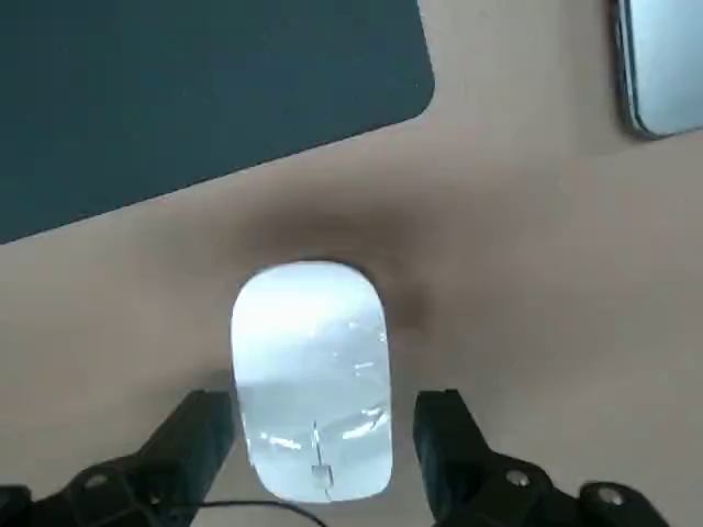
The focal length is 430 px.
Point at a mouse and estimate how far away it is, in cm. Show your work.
Position in the image: (311, 365)
Edge pixels: (236, 386), (389, 377)
Apparent span = sqrt((389 - 236)^2 + (386 - 377)^2) = 153 px
Real span: about 5.7 cm
Distance = focal length * real span / apparent span = 430 * 5.7 / 153 = 16.0 cm
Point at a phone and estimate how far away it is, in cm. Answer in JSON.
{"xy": [657, 32], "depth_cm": 13.4}
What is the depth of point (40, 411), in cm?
19.2
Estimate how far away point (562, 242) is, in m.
0.162
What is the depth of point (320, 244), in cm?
16.5
